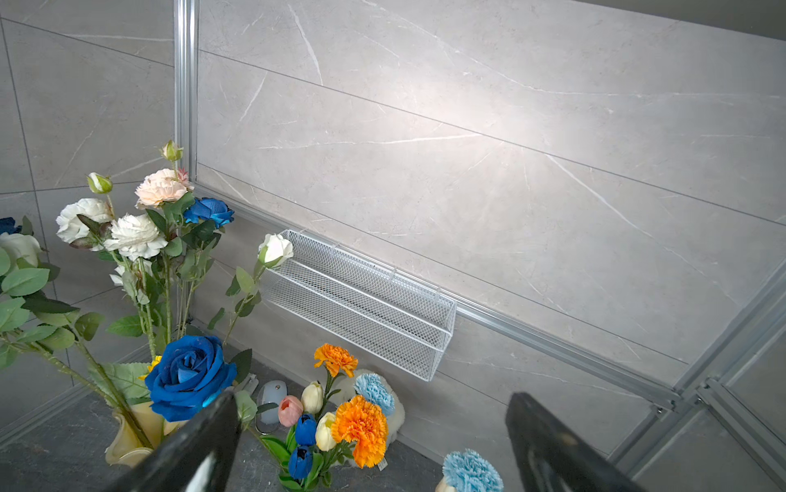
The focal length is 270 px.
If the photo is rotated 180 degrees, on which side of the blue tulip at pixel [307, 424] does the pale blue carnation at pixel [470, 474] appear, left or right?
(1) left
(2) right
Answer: (1) left
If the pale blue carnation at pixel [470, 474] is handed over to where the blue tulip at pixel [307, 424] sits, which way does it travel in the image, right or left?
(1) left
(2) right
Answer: (1) left
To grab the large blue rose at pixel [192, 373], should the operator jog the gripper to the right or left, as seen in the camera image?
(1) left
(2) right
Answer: (1) left
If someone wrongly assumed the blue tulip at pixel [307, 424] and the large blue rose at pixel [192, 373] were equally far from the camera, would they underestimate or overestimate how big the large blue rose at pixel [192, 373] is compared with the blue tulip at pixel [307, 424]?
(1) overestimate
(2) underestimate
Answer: (1) overestimate
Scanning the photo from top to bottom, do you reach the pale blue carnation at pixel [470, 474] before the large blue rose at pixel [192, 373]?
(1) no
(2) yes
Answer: (1) no
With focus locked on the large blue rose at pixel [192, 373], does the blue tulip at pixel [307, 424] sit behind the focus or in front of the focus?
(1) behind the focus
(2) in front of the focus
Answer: (1) behind the focus
